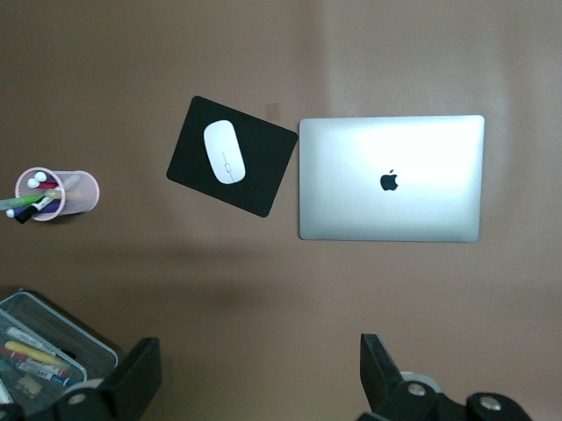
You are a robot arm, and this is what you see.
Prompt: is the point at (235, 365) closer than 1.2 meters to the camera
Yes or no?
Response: Yes.

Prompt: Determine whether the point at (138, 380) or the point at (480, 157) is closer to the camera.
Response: The point at (138, 380).

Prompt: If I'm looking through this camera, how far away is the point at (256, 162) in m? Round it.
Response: 0.61 meters.

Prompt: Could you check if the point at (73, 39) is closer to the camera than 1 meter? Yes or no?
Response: Yes.

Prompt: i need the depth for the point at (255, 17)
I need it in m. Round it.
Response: 0.58 meters.

